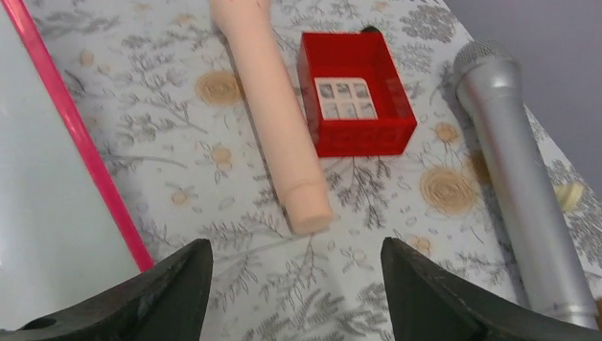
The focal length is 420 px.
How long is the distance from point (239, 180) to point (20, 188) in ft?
0.459

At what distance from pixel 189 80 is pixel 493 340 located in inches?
11.65

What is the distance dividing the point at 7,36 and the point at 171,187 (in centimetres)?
13.6

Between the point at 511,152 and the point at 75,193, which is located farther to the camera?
the point at 511,152

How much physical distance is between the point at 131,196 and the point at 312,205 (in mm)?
111

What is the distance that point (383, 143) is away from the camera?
0.283 m

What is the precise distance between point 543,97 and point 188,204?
1.041ft

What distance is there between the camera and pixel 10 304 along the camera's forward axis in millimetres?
141

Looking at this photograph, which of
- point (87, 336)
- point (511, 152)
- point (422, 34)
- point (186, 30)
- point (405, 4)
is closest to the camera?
point (87, 336)

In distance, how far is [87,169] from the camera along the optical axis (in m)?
0.150

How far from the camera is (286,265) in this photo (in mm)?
237

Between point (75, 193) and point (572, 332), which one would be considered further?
point (75, 193)

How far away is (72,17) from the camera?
0.349 m

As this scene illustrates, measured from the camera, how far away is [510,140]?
27.9 centimetres

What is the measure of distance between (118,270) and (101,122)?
0.159 metres

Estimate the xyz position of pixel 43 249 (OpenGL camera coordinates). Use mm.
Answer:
(-93, -28, -145)

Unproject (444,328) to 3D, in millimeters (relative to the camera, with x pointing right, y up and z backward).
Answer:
(30, -33, -84)

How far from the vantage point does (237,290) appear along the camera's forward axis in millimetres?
224

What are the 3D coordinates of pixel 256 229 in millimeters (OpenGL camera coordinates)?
(-27, -36, -248)

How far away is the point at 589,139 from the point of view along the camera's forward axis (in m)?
0.334

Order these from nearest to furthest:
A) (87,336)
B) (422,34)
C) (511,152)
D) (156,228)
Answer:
(87,336) < (156,228) < (511,152) < (422,34)

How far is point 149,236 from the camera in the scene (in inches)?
9.36

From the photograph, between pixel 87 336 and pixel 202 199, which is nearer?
pixel 87 336
